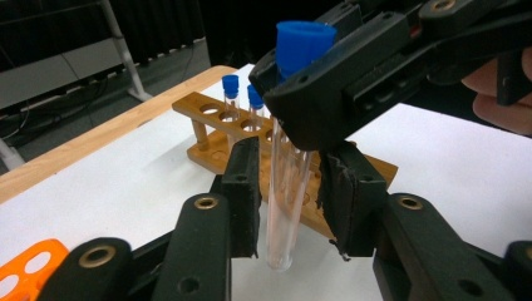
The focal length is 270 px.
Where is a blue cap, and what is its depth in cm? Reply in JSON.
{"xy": [305, 38], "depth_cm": 7.2}
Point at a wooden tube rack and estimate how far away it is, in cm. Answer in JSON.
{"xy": [202, 108], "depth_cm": 30.3}
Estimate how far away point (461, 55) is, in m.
0.068
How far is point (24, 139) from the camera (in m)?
1.514
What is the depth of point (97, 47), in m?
1.525
